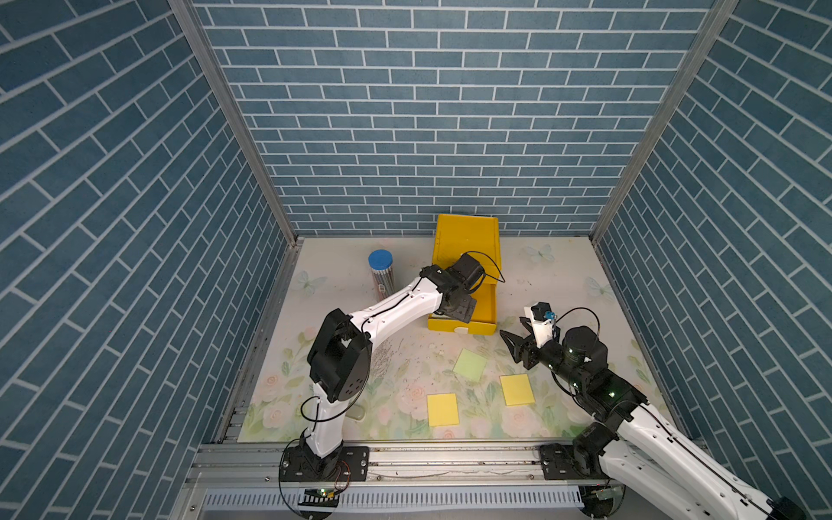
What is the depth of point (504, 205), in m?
1.160
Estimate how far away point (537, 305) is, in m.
0.662
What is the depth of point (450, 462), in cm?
76.7
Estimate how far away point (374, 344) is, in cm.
51.4
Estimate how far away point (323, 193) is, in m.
1.114
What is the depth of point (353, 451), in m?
0.765
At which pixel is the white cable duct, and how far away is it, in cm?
(211, 498), 71.1 cm
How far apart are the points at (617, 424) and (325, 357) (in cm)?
50.4
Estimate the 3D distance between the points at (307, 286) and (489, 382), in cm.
67.2
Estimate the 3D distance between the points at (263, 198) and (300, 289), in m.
0.333
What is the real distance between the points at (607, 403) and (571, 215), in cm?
80.8
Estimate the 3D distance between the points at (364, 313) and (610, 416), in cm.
45.5
